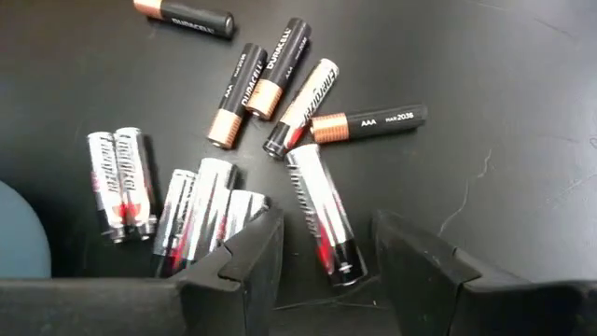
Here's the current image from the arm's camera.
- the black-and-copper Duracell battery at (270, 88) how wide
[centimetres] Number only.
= 1.0
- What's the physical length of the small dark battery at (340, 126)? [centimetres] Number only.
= 4.4
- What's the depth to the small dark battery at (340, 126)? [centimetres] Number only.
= 11.3
